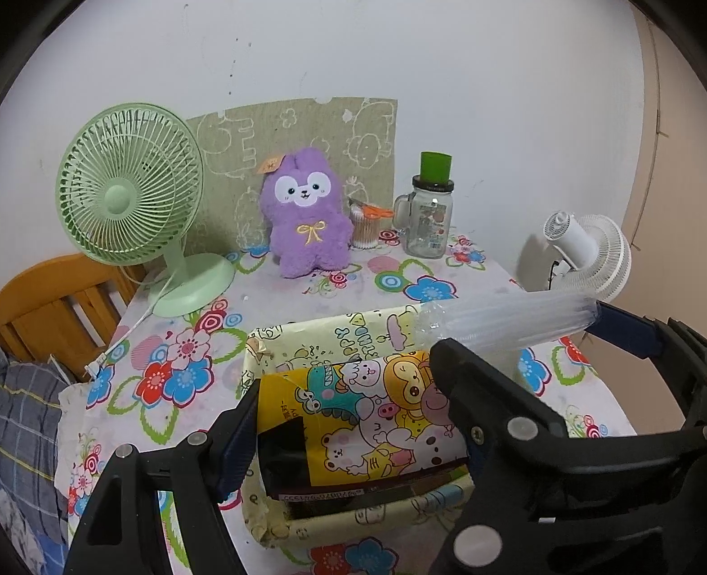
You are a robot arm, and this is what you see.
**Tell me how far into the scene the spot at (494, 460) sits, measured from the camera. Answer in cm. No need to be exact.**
4 cm.

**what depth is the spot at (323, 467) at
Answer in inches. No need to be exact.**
3 in.

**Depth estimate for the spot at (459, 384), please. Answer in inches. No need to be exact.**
3 in.

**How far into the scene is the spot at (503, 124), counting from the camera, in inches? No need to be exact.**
20 in.

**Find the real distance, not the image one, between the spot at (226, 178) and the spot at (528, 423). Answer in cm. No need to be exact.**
54 cm.

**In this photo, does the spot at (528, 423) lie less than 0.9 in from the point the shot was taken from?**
No.

